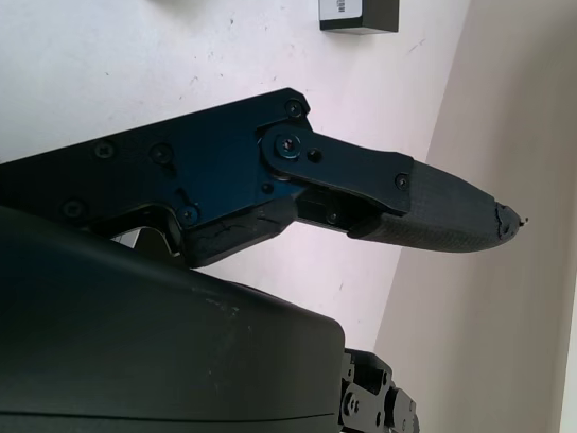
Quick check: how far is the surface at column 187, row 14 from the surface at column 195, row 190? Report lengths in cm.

19.1 centimeters

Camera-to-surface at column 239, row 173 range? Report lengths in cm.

8.6 centimeters

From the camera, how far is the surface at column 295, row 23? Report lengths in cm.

32.8 centimeters

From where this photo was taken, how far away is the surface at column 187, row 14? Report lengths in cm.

23.5 centimeters

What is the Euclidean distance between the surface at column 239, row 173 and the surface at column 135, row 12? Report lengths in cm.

16.5 centimeters

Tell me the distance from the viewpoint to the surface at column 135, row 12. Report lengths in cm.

20.8 centimeters

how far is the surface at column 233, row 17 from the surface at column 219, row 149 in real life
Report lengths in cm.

21.5 centimeters

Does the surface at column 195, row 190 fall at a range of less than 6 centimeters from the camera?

no

